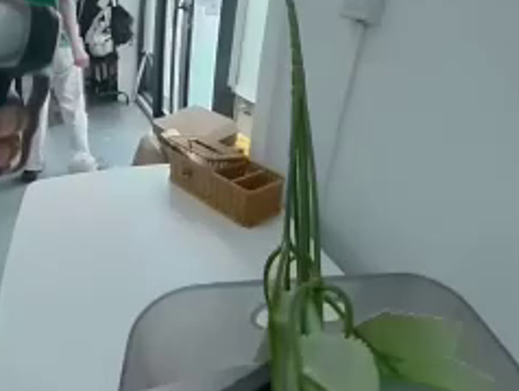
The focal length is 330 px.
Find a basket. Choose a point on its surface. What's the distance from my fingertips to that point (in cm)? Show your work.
Where the fingertips would meet: at (284, 364), depth: about 10.7 cm
Basket: at (219, 175), depth: about 70.2 cm
Ahead = object depth - fingertip depth = 70.2 - 10.7 = 59.5 cm
Right of the fingertips: about -18.0 cm
Down from the fingertips: about -12.5 cm
Total distance = sqrt(ahead^2 + right^2 + down^2) = sqrt(59.5^2 + (-18.0)^2 + (-12.5)^2) = 63.4 cm
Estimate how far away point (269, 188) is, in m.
0.706
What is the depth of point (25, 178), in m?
2.130
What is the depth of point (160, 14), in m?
2.879
